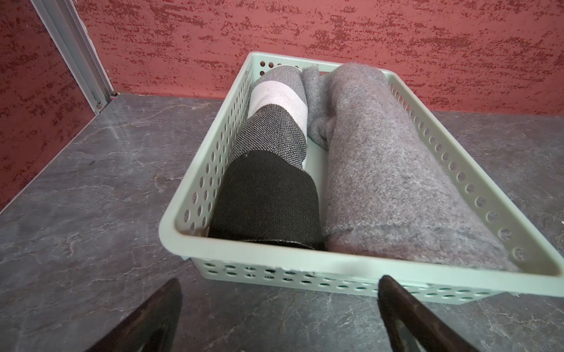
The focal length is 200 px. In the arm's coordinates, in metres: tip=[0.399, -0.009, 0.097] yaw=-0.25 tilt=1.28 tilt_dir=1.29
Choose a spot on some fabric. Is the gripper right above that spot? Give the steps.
Fabric: at (267, 204)
Where the gripper would land: (268, 328)
Gap right in the image ≈ -0.007 m
Gap up in the image ≈ 0.061 m
Image right, in the arm's axes = (cos(yaw), sin(yaw)) = (cos(-0.25), sin(-0.25)) = (0.969, -0.247)
Image up, in the arm's axes = (-sin(yaw), cos(yaw)) = (0.247, 0.969)
Move = gap right * image right + gap up * image up = -0.007 * (0.969, -0.247) + 0.061 * (0.247, 0.969) = (0.008, 0.061) m
Target = tip + move = (0.399, -0.009) + (0.008, 0.061) = (0.407, 0.052) m
Length of the move = sqrt(0.008^2 + 0.061^2) = 0.062 m
Lined up (within 0.02 m)? 0.062 >= 0.02, so no
